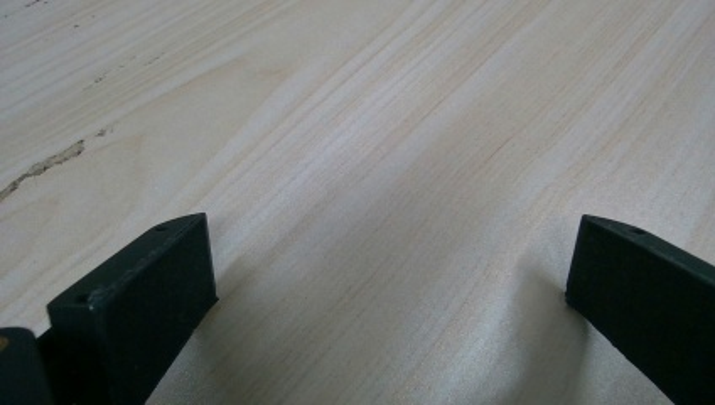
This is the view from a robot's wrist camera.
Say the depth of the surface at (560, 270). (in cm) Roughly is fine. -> That's 10 centimeters.
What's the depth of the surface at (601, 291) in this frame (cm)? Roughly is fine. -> It's 8 centimeters away.
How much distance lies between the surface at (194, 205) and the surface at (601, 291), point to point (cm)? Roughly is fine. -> It's about 11 centimeters.
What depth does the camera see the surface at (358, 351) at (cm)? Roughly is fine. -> Close to 9 centimeters.
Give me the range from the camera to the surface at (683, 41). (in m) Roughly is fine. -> Roughly 0.14 meters.
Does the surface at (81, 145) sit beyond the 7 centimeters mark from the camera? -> Yes
